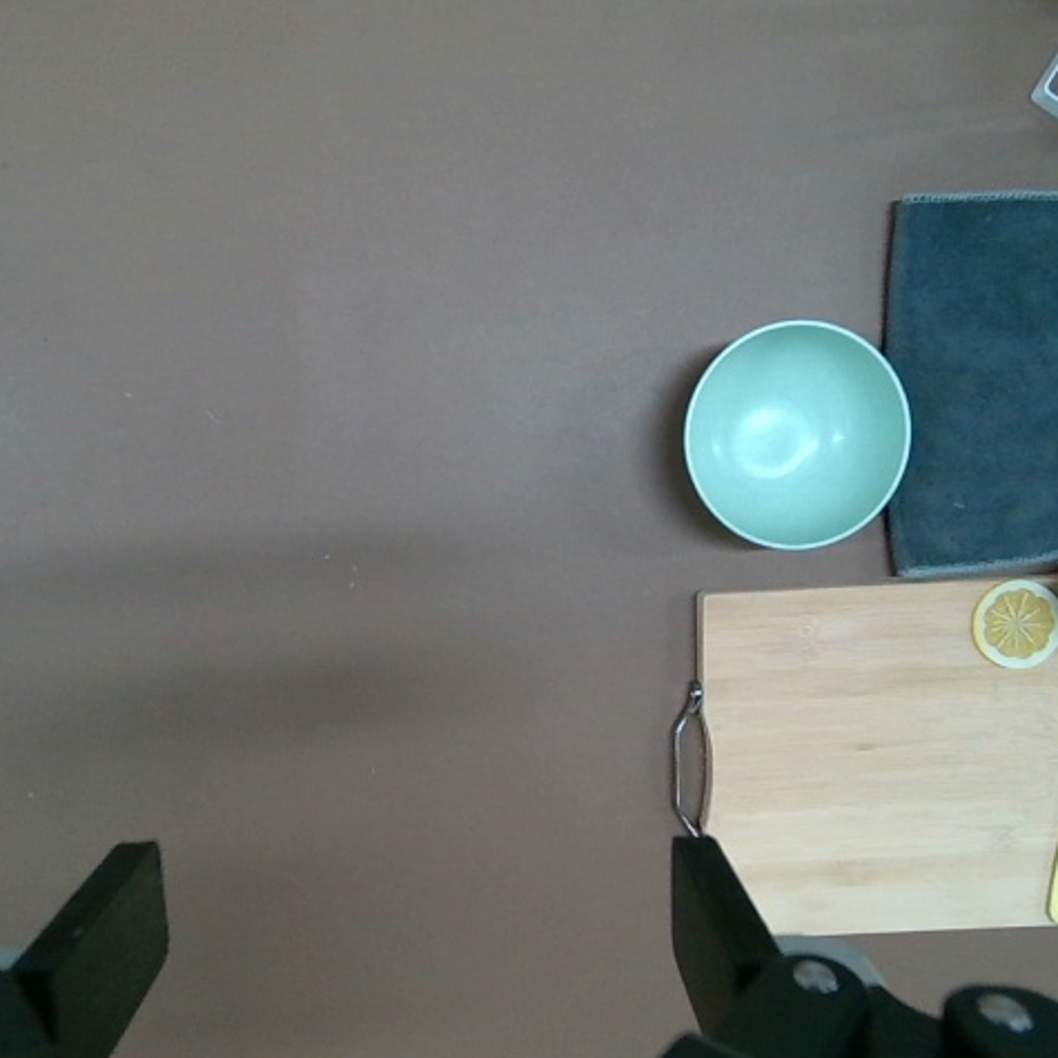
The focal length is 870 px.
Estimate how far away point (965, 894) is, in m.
0.571
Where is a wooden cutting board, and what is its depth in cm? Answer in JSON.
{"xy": [889, 767], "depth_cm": 56.3}
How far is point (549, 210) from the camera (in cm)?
53.9
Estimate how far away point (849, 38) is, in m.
0.530
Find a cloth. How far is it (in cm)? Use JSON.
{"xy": [985, 266], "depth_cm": 53.9}
